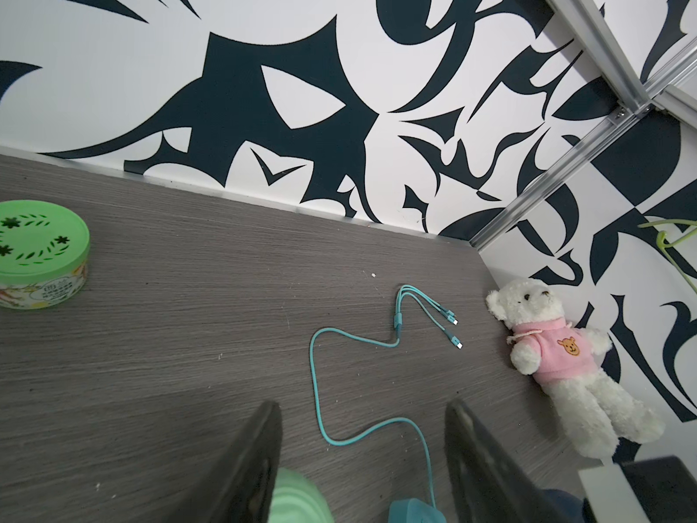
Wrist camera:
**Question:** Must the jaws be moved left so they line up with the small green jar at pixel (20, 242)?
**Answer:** Yes

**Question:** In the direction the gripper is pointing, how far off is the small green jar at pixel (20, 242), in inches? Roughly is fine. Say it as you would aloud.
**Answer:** Five inches

